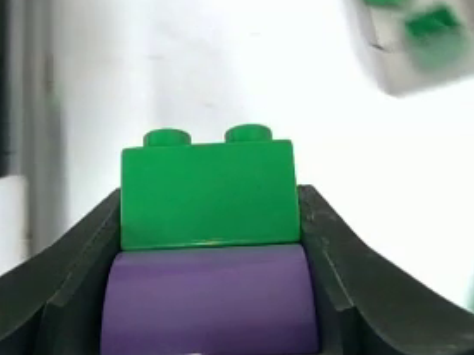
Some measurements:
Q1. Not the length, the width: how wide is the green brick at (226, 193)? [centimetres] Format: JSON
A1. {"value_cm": 1.9}

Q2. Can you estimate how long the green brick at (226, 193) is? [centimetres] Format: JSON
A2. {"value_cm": 3.1}

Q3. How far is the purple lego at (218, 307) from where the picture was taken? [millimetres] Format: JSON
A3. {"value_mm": 105}

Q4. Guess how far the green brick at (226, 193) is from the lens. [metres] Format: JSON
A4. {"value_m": 0.122}

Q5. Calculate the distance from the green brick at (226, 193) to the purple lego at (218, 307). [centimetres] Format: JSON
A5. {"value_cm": 2.3}

